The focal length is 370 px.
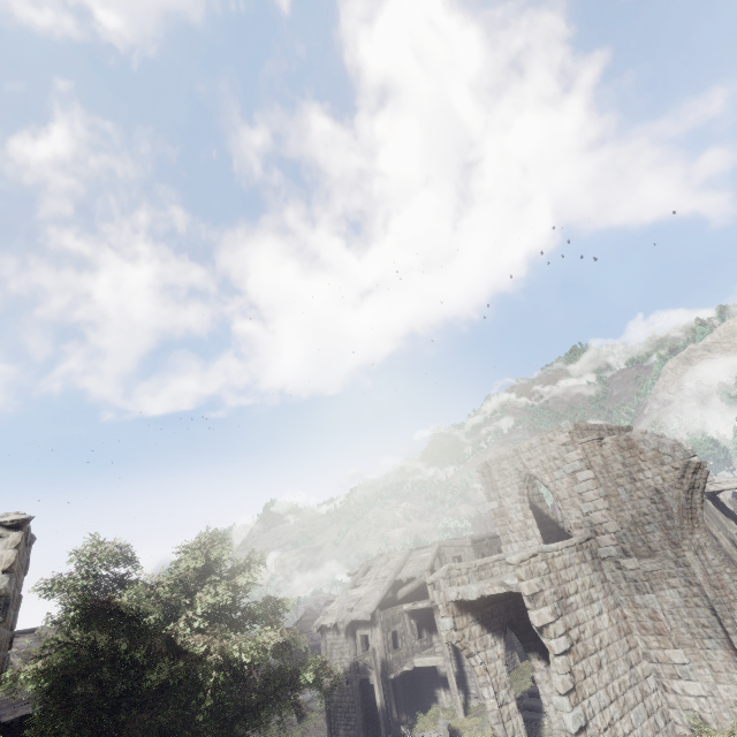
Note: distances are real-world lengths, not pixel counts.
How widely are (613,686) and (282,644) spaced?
11.3 m

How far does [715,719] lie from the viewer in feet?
38.5

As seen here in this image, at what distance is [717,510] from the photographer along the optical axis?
2575 centimetres

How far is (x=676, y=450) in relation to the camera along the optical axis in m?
13.6

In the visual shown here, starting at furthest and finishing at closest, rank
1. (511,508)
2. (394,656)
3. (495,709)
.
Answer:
(394,656), (511,508), (495,709)

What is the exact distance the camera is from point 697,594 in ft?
41.5

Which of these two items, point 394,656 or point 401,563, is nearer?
point 394,656

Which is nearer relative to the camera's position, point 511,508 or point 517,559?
point 517,559

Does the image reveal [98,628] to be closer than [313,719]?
Yes

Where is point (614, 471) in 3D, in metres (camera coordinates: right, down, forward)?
(10.13, 4.25, 15.19)

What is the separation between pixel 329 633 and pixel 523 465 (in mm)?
16745

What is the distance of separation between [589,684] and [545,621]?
7.30 feet

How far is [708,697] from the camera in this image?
39.3 ft

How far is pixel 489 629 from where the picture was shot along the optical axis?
1437 cm

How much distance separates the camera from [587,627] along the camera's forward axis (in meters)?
12.7

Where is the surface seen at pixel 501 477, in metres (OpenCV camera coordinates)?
(6.94, 5.68, 19.22)

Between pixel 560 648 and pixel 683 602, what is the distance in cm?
525

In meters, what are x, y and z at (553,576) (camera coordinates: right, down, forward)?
(6.59, 7.41, 13.14)

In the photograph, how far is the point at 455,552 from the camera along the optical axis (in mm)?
24156

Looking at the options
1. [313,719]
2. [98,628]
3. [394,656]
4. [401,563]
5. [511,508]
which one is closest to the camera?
[98,628]

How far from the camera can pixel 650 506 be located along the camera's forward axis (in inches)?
553

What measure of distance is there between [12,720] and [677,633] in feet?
82.3

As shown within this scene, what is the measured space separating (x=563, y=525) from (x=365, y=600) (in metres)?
12.9
